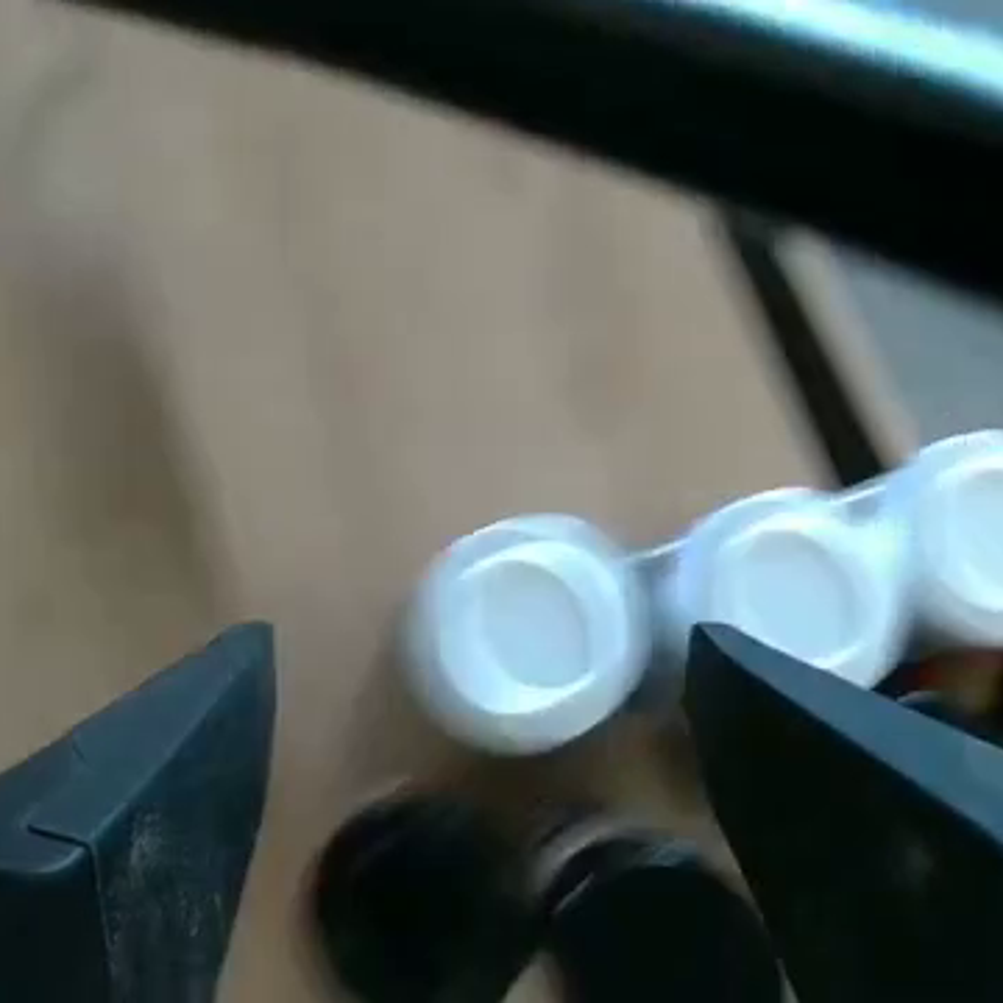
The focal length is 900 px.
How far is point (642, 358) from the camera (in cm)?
30.7
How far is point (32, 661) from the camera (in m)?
0.325
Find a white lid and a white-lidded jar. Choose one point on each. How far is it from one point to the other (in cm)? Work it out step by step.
White lid: pixel (530, 631), depth ≈ 18.0 cm
White-lidded jar: pixel (778, 569), depth ≈ 18.4 cm
Gap across the image ≈ 5.3 cm
Depth gap = 18.4 − 18.0 = 0.4 cm
Straight-line distance = √(gap across the image² + depth gap²) = √(5.3² + 0.4²) = 5.3 cm
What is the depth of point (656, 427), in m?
0.301
